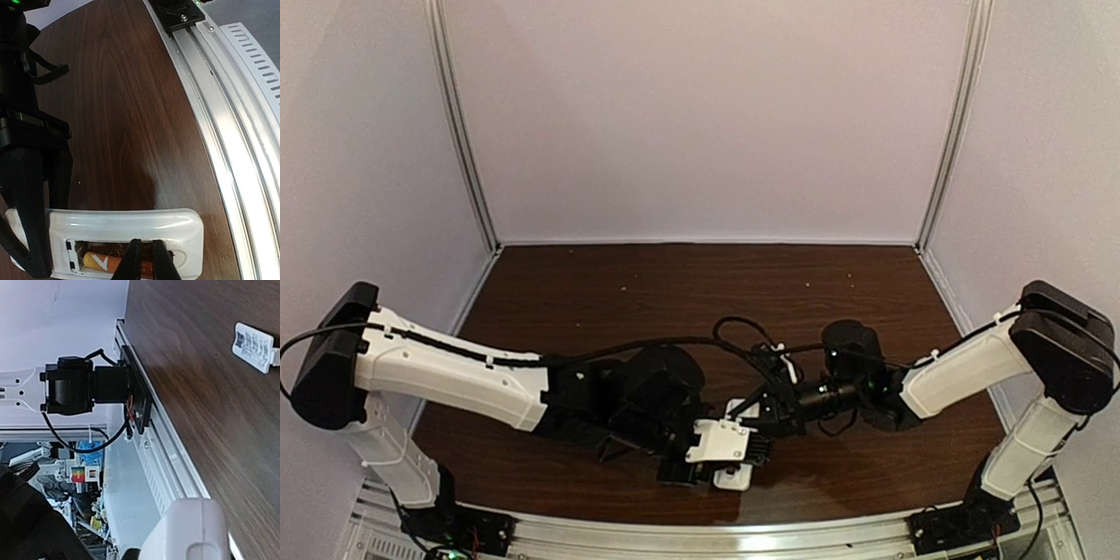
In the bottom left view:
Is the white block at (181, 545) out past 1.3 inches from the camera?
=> Yes.
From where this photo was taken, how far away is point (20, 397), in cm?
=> Close to 46.4 centimeters.
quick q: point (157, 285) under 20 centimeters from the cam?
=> No.
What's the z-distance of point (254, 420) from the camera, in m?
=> Roughly 0.219 meters from the viewpoint.
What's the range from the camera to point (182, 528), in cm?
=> I'd estimate 6.8 centimeters.
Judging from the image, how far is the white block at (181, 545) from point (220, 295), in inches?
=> The distance is about 9.3 inches.
